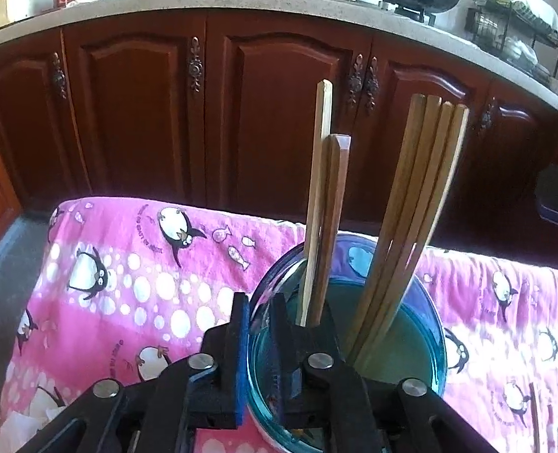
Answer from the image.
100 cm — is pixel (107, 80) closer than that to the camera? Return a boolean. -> True
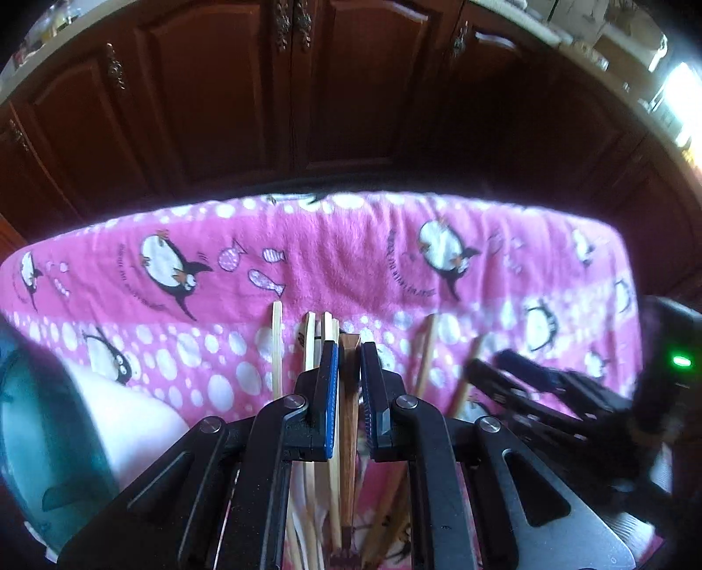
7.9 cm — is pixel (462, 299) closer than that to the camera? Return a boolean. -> False
